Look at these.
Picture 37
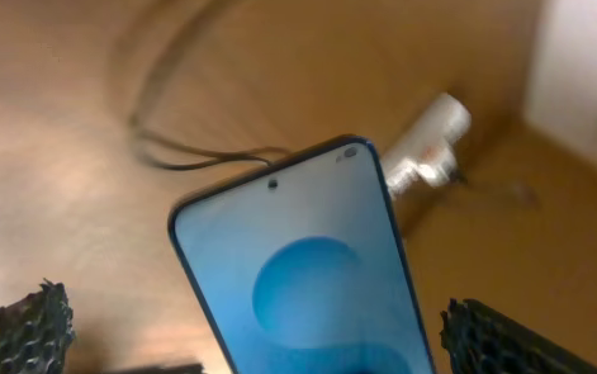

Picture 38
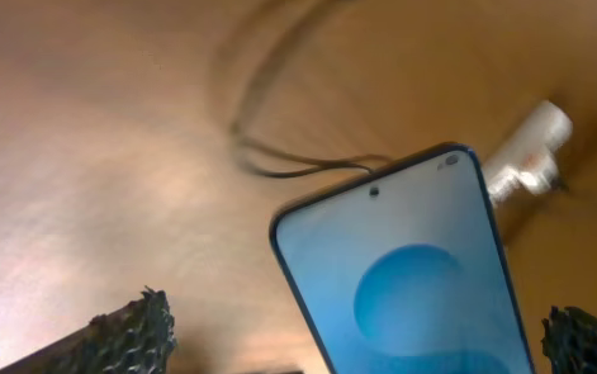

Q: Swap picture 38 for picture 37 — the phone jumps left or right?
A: left
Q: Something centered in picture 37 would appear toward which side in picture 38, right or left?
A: right
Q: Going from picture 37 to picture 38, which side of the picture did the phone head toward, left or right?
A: right
